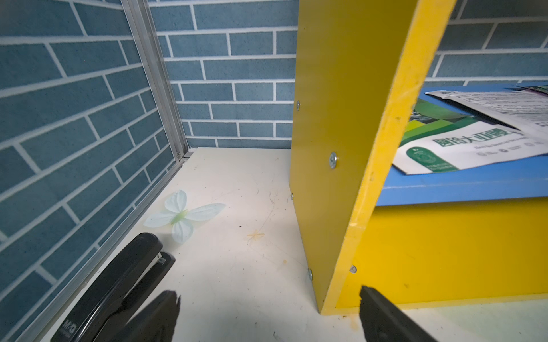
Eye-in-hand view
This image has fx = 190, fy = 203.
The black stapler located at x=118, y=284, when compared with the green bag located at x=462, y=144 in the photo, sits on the left.
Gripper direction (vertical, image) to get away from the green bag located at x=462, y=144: down.
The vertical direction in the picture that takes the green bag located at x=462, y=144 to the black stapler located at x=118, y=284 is down.
